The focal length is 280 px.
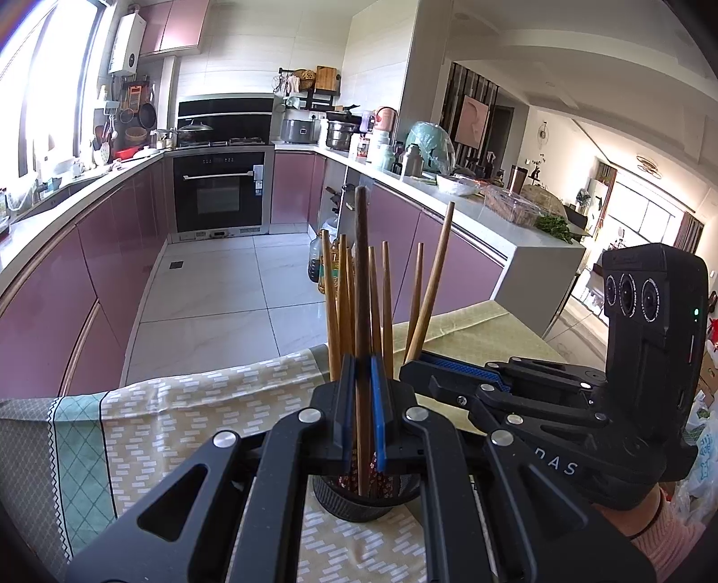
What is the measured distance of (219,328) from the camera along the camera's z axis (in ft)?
4.248

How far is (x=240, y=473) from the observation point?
0.060 meters

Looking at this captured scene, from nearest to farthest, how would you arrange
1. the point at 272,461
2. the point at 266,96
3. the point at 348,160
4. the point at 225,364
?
the point at 272,461 < the point at 225,364 < the point at 348,160 < the point at 266,96

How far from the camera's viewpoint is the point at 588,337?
7.750ft

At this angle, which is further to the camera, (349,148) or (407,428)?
(349,148)

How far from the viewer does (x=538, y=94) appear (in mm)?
2674

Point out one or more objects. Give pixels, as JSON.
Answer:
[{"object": "dark chopstick", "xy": [361, 287]}]

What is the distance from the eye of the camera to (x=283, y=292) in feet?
5.412

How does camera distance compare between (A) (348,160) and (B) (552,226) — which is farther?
(A) (348,160)

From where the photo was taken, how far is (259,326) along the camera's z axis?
1366mm

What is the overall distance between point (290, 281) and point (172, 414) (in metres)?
1.572

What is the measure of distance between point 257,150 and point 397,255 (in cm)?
148.4

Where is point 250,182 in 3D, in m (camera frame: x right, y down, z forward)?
(-0.869, -0.854, 1.944)

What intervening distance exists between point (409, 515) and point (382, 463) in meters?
0.202

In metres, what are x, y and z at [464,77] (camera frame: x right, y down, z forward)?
(1.323, -2.711, 2.557)

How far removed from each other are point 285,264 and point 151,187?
115.7 centimetres

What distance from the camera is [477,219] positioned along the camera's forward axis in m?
0.743

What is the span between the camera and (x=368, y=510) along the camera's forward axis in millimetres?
160
